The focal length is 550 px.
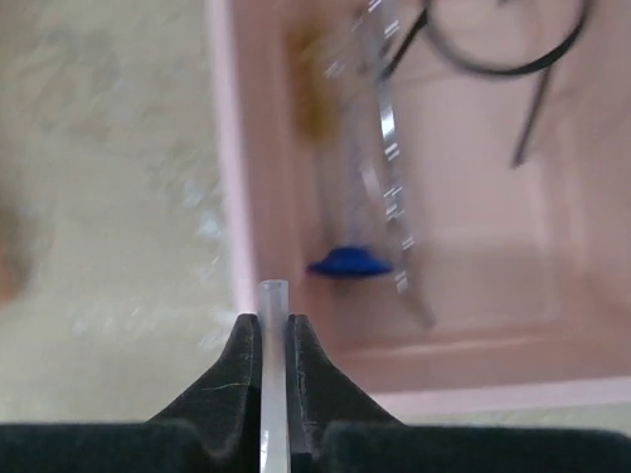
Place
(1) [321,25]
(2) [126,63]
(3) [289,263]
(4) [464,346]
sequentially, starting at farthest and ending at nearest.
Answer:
(2) [126,63] > (1) [321,25] > (4) [464,346] > (3) [289,263]

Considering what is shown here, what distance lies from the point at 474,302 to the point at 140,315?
0.836 ft

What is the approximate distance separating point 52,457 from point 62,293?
1.478ft

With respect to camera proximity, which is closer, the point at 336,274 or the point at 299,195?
the point at 336,274

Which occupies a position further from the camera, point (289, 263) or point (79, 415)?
point (79, 415)

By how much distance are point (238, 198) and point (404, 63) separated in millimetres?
205

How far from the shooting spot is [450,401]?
25.3 cm

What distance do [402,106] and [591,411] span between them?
9.97 inches

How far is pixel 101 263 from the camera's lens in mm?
435

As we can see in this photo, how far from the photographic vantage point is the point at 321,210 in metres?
0.408

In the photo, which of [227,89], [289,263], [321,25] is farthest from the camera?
[321,25]

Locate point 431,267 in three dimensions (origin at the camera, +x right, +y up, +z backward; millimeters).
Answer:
(82, -23, -399)

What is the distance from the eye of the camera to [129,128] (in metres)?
0.443

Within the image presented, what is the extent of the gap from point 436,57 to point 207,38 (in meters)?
0.179

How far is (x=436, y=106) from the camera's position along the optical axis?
0.410 m

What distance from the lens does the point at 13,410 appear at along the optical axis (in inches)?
17.05

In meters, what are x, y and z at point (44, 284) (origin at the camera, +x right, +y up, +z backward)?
(-0.226, -0.040, -0.440)

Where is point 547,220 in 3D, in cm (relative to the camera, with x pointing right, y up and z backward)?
(15.9, 1.0, -38.8)

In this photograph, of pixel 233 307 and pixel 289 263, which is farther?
pixel 233 307

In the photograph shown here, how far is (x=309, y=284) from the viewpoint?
384 millimetres

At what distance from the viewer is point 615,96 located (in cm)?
29.5

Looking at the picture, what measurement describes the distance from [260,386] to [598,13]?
0.967 feet

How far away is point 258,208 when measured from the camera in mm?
295
